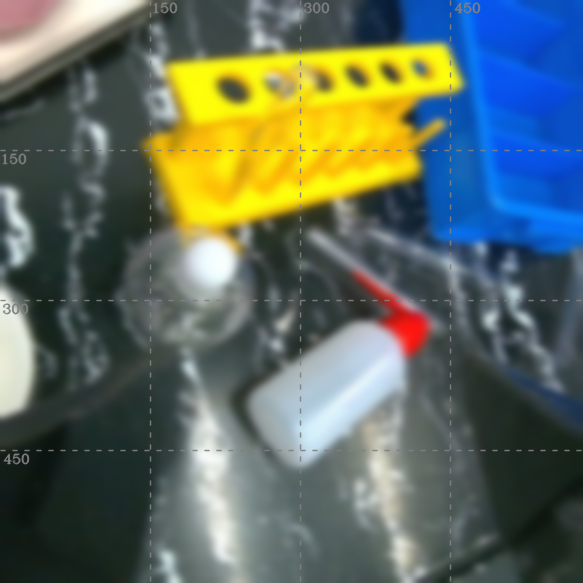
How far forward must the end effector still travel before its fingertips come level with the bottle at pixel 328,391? Around 2.7 inches to go.
